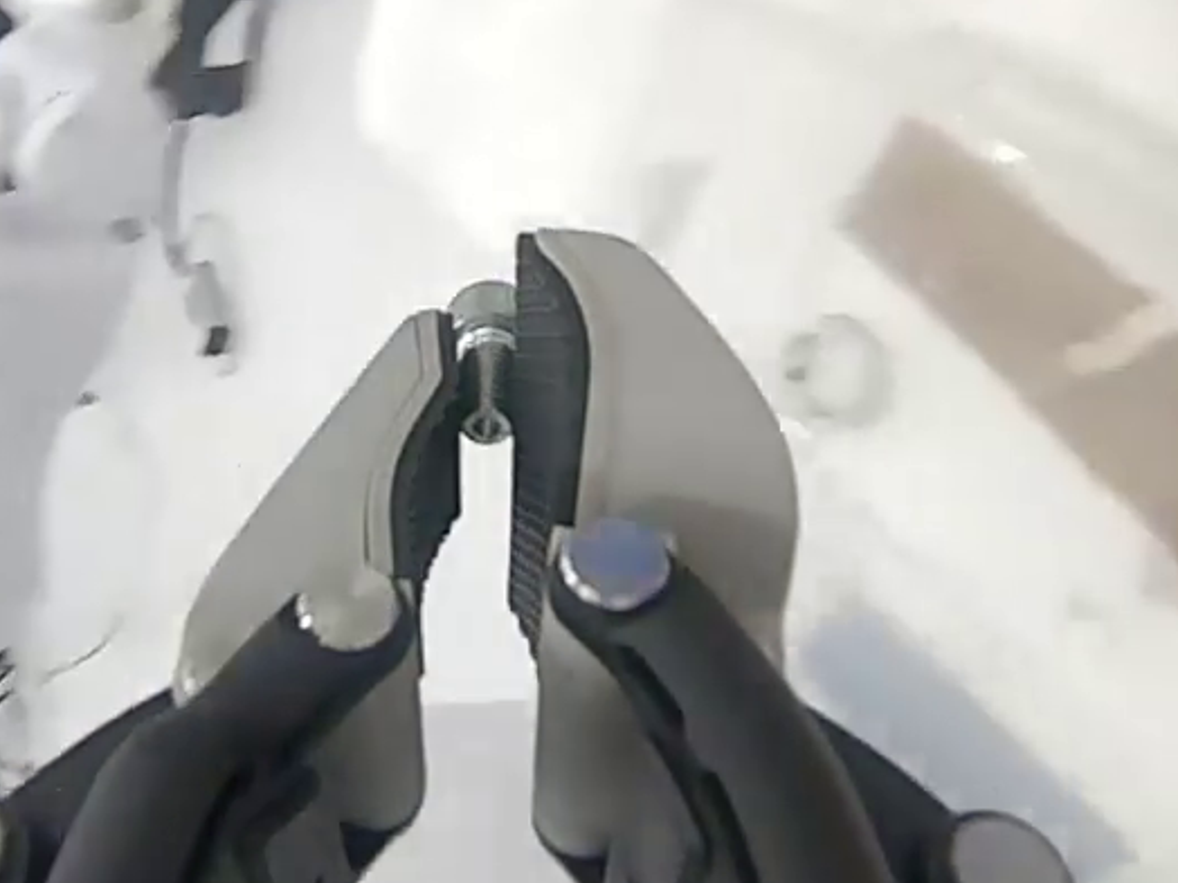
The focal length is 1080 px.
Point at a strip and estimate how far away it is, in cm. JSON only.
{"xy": [1118, 437], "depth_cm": 37.1}
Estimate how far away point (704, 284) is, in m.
0.518
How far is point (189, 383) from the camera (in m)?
2.896
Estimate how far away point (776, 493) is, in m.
0.102
